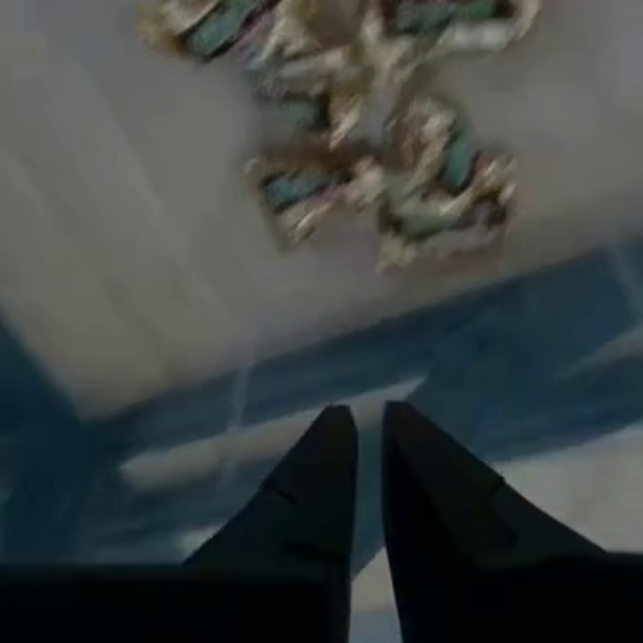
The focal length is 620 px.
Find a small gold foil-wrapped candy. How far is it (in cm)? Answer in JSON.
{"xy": [312, 182], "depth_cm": 22.7}
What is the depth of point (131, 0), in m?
0.207
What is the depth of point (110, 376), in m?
0.299
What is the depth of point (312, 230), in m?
0.241
